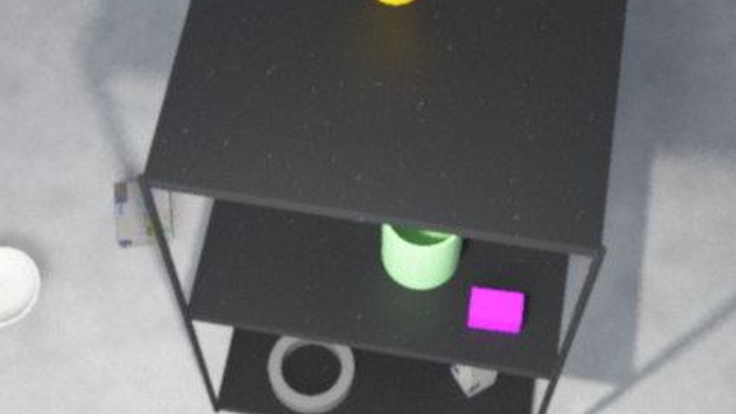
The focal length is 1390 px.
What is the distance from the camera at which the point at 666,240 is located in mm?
1826

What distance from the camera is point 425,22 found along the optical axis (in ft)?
3.996

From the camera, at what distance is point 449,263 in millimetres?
1411

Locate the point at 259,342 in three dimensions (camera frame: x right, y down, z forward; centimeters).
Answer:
(-13.6, 17.0, 174.6)

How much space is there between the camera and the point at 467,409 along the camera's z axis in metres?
1.709

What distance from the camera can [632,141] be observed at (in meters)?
1.889

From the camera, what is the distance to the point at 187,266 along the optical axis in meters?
1.810

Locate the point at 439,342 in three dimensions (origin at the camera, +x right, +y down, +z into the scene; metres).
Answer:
(0.072, 0.137, 1.418)

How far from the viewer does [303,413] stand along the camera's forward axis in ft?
5.599

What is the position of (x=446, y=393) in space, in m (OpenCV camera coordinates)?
(0.096, 0.229, 1.717)

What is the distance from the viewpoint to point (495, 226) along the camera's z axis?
3.715 feet

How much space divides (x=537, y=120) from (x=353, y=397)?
2.106 feet

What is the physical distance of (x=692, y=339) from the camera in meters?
1.767
